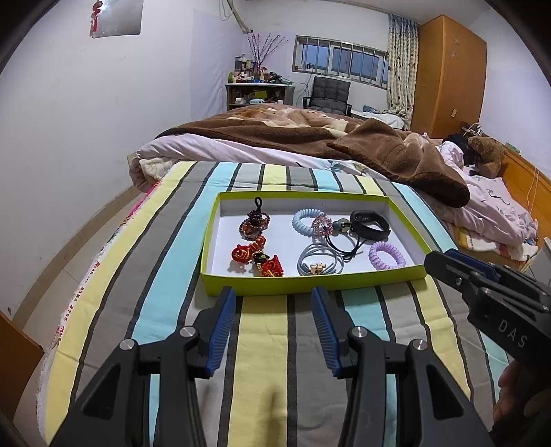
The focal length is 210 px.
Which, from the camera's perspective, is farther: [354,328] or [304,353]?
[304,353]

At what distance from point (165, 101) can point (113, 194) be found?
813mm

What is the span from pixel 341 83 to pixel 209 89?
4.874ft

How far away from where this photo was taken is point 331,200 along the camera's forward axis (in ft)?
1.03

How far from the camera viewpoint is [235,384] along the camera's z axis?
0.14 m

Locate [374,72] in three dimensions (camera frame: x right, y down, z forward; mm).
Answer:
(1268, -2037, 1799)

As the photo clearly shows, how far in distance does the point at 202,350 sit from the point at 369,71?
117.88 inches

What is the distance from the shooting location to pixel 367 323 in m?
0.18

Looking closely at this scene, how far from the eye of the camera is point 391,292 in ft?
0.70

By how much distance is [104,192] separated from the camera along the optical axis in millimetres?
983

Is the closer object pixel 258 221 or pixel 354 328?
pixel 354 328

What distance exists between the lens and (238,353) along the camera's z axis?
16.0cm

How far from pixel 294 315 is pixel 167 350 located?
147mm

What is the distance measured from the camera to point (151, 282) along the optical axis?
0.20 m

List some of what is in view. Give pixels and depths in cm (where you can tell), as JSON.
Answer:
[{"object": "black wristband", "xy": [370, 225]}, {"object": "brown blanket", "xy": [344, 137], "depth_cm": 71.1}, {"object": "striped cloth", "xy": [265, 344], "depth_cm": 16.9}, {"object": "shallow lime-green tray", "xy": [310, 284]}, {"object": "gold charm", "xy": [319, 266], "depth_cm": 21.6}, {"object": "teddy bear", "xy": [487, 154]}]

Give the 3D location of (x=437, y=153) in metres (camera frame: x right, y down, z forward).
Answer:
(0.569, -0.286, 0.519)

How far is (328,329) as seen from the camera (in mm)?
82
